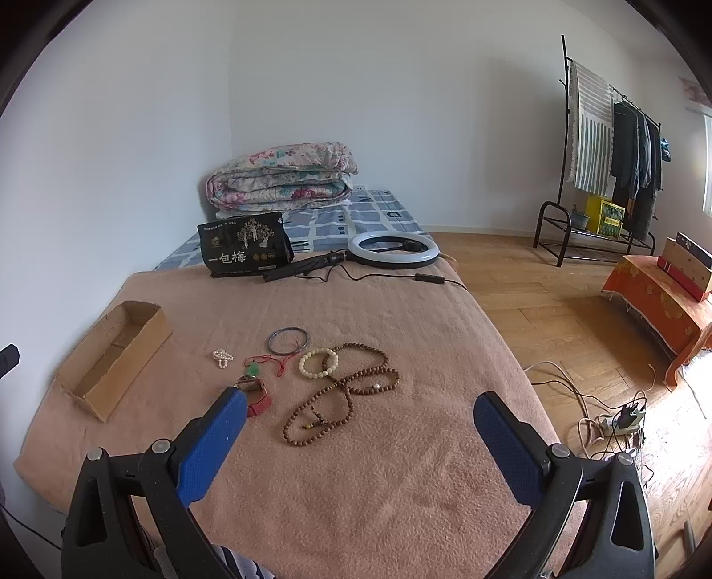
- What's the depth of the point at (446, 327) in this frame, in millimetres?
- 469 mm
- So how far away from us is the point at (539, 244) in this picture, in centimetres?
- 173.7 cm
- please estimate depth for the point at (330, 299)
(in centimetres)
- 56.0 cm
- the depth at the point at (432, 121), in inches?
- 55.9 in
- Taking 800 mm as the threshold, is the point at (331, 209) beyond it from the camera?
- Yep
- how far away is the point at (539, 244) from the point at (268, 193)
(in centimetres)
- 191.0 cm
